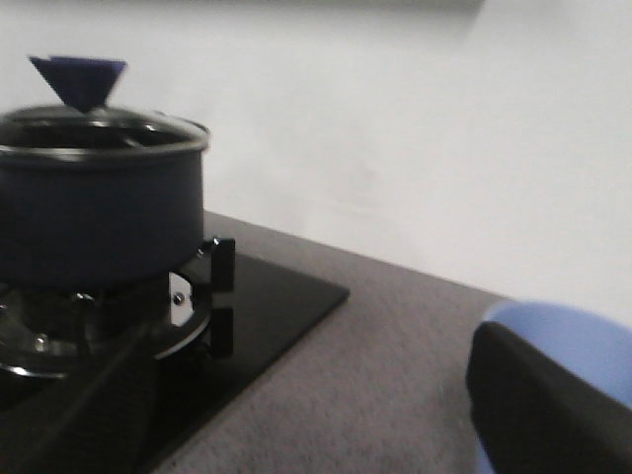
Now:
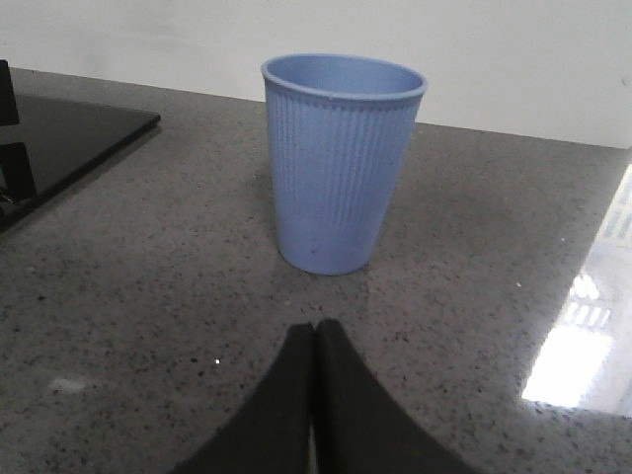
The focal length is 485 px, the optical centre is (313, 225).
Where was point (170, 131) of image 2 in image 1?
[357, 309]
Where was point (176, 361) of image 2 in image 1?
out of view
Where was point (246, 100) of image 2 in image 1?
[430, 275]
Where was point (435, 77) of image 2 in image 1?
out of view
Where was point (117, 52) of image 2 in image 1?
[317, 216]
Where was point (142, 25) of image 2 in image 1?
[345, 197]
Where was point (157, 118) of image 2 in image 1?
[347, 292]
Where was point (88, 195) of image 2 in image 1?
[281, 386]
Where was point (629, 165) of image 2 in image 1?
out of view
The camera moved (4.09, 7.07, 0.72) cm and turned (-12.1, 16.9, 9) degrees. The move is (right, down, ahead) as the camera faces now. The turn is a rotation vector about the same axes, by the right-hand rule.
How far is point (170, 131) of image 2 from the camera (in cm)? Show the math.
In image 1: (357, 309)
Lens distortion: small
With the camera's turn undone = (357, 309) rotated by (12.1, -16.9, -9) degrees = (217, 209)
Disparity in y = 209 - 131 = 78 px
Pixels from centre = 209 - 225 = -16 px
Depth = (focal length * move down - pixels from centre * move ahead) / disparity = (485 * 7.07 - (-16) * 0.72) / 78 = (3428.95 - (-11.52)) / 78 = 3440.47 / 78 = 44.1 cm
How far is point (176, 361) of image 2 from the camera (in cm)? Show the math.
In image 1: out of view, so can't triangulate
Estimated depth ≈ 21.1 cm
